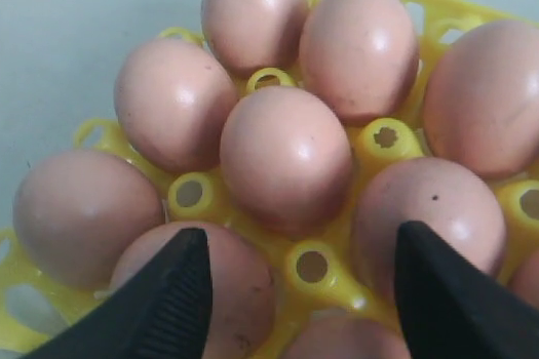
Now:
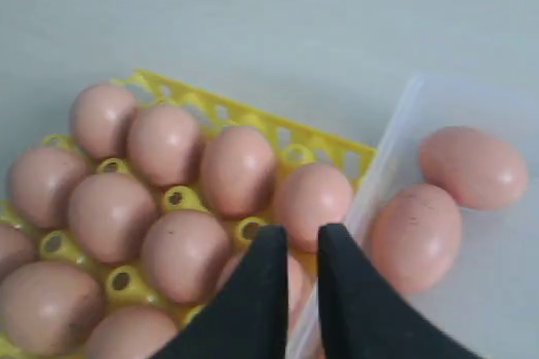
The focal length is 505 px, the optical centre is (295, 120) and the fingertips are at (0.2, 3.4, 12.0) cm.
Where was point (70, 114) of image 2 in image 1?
out of view
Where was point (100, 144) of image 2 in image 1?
[251, 45]
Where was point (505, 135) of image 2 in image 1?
out of view
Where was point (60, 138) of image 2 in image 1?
[184, 35]
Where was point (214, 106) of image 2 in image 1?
[404, 2]
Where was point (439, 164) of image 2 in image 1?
out of view
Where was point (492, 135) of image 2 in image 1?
out of view
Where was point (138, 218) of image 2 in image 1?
[333, 166]
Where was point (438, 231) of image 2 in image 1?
out of view
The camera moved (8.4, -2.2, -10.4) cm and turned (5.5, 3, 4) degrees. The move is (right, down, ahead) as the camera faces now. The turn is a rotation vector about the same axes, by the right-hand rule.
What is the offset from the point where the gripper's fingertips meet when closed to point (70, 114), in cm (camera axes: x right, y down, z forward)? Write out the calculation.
Same point in image 1: out of view, so can't triangulate
Estimated depth: about 28.9 cm
Right of the camera = (x - centre x) * depth / focal length = (70 - 295) * 28.9 / 505 = -12.9 cm
Down from the camera = (y - centre y) * depth / focal length = (114 - 120) * 28.9 / 505 = -0.3 cm
From the fingertips = (right, down, depth) - fingertips = (-12.9, -0.3, 28.9) - (0.2, 3.4, 12.0) = (-13.1, -3.7, 16.9) cm
Is that point where the fingertips would close? no
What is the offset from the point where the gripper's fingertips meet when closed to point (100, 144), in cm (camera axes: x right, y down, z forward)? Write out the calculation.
Same point in image 1: (251, 45)
Lens distortion: small
With the camera's turn undone = (251, 45) rotated by (-5.5, -3, -4) degrees = (221, 98)
Disparity in x = 221 - 100 = 121 px
Pixels from centre = 221 - 295 = -74 px
Depth = (focal length * move right - pixels from centre * move ahead) / disparity = (505 * 8.4 - (-74) * (-10.4)) / 121 = (4242 - 769.6) / 121 = 3472.4 / 121 = 28.7 cm
Right of the camera = (x - centre x) * depth / focal length = (100 - 295) * 28.7 / 505 = -11.1 cm
Down from the camera = (y - centre y) * depth / focal length = (144 - 120) * 28.7 / 505 = 1.4 cm
From the fingertips = (right, down, depth) - fingertips = (-11.1, 1.4, 28.7) - (0.2, 3.4, 12.0) = (-11.3, -2.0, 16.7) cm
Is that point where the fingertips would close? no
